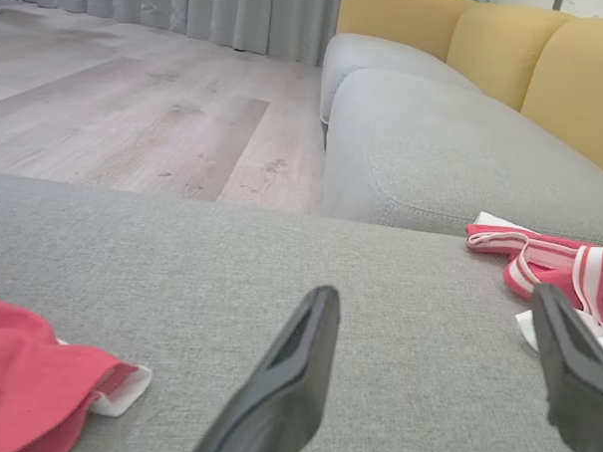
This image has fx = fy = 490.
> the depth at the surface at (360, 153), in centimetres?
78.8 centimetres
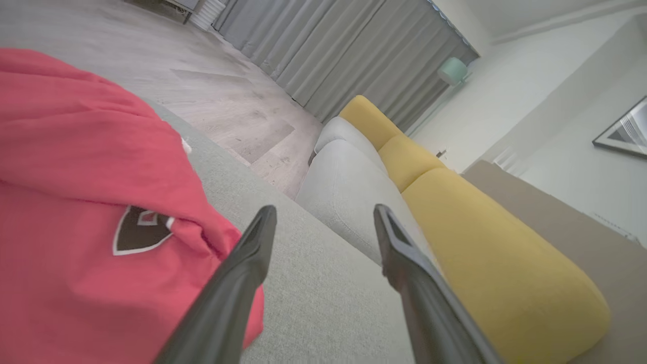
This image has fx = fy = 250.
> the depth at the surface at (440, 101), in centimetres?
324.6 centimetres
